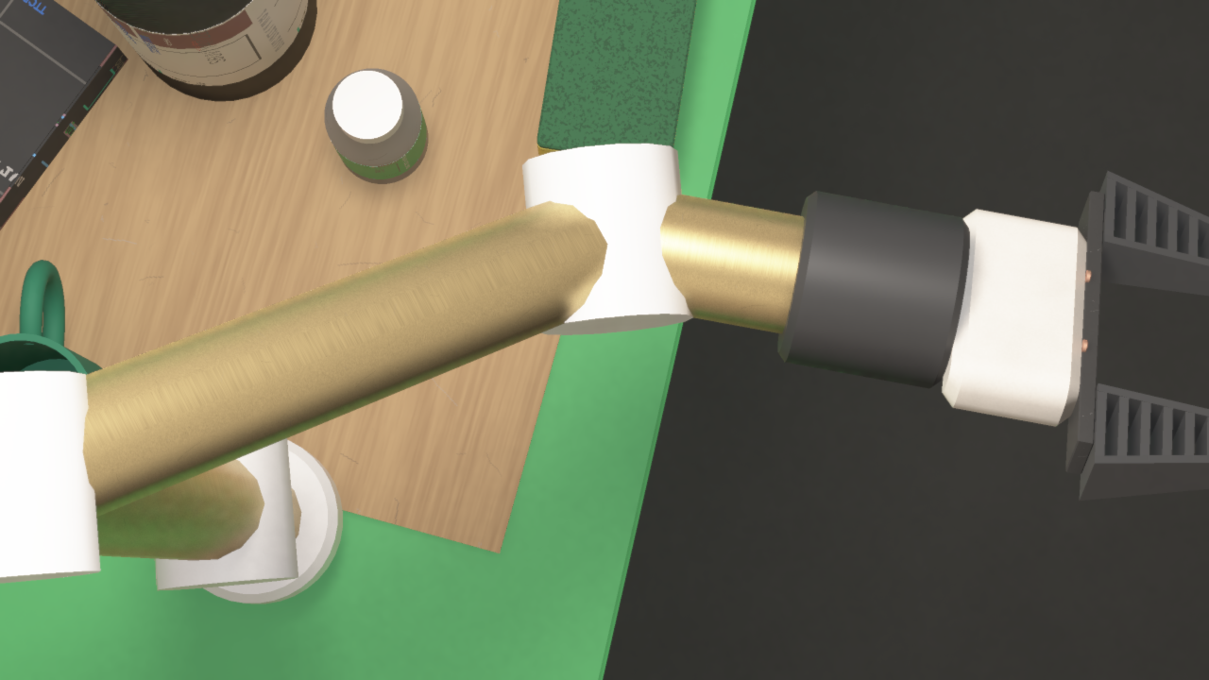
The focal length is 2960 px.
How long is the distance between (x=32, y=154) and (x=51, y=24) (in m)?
0.060

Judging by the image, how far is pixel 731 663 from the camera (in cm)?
212.3

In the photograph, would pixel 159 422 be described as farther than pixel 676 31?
No

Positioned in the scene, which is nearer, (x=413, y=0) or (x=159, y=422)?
(x=159, y=422)

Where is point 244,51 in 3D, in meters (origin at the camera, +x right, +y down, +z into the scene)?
(-0.156, -0.125, 1.284)

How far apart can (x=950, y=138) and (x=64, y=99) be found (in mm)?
958

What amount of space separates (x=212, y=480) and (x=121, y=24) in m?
0.221

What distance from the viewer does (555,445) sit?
136.1cm

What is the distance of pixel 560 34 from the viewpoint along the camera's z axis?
52.71 inches

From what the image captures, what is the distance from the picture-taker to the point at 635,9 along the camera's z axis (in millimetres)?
1340

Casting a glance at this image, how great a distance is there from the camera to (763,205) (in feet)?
7.071

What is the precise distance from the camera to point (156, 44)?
1.249 metres

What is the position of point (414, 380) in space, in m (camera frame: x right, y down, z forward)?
(-0.066, 0.014, 1.031)

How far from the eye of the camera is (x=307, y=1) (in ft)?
4.384

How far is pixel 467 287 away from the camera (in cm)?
103.5

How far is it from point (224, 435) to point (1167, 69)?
132.8 centimetres
